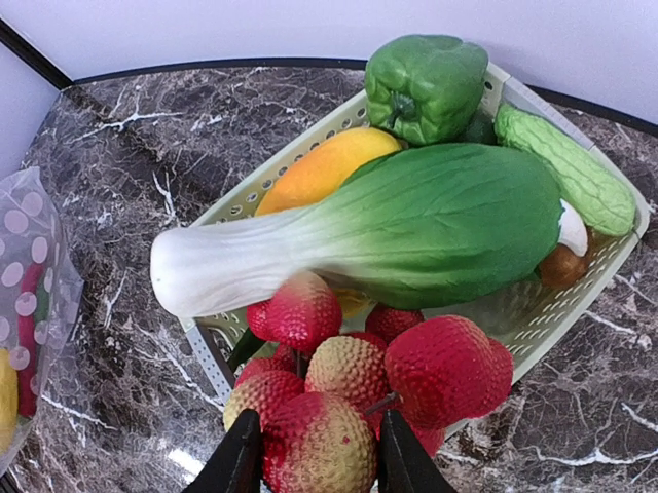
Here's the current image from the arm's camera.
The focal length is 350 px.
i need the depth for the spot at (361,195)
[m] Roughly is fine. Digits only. 0.18
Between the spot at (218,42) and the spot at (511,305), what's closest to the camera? spot at (511,305)
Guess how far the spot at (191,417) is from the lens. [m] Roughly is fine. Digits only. 0.29
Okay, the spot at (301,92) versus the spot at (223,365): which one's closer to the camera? spot at (223,365)
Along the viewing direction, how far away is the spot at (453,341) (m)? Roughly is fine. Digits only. 0.10
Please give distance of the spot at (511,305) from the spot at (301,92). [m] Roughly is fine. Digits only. 0.30
